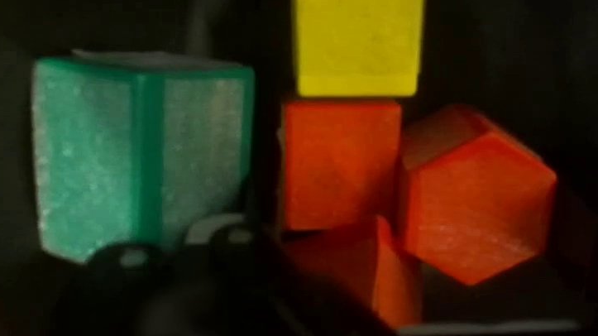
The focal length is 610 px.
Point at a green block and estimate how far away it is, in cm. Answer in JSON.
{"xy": [89, 152], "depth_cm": 12.5}
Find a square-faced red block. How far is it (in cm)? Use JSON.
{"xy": [342, 164], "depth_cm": 14.6}
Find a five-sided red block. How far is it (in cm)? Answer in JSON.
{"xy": [478, 210], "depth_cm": 14.3}
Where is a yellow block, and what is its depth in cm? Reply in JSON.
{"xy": [361, 12], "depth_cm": 13.0}
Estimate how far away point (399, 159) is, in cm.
15.0
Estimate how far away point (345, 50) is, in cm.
13.3
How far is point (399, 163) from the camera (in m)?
0.15
